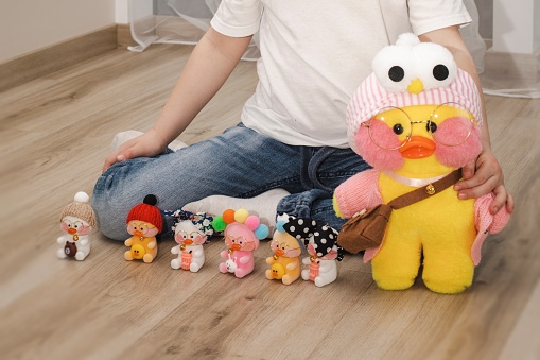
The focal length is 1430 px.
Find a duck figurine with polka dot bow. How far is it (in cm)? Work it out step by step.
Pixel: (317, 249)
Opposite edges: (302, 218), (331, 281)
Apparent size = √((331 − 302)² + (281 − 218)²) = 69 px
Physical size ≈ 8.4 cm
Distance from the camera = focal length × physical size / apparent size = 1430 × 8.4 / 69 = 174.1 cm
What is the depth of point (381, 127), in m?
1.66
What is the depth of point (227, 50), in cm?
198.7
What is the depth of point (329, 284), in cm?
175.9
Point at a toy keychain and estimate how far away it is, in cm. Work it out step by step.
Pixel: (283, 254)
Opposite edges: (282, 215), (284, 284)
Apparent size = √((284 − 282)² + (284 − 215)²) = 69 px
Physical size ≈ 8.5 cm
Distance from the camera = focal length × physical size / apparent size = 1430 × 8.5 / 69 = 176.2 cm
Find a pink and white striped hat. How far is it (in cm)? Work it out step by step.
Pixel: (402, 78)
Opposite edges: (352, 96), (465, 71)
Apparent size = √((465 − 352)² + (96 − 71)²) = 116 px
Physical size ≈ 13.4 cm
Distance from the camera = focal length × physical size / apparent size = 1430 × 13.4 / 116 = 165.2 cm
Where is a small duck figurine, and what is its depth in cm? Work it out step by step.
Pixel: (76, 228)
Opposite edges: (71, 256), (82, 191)
Apparent size = √((82 − 71)² + (256 − 191)²) = 66 px
Physical size ≈ 8.3 cm
Distance from the camera = focal length × physical size / apparent size = 1430 × 8.3 / 66 = 179.8 cm
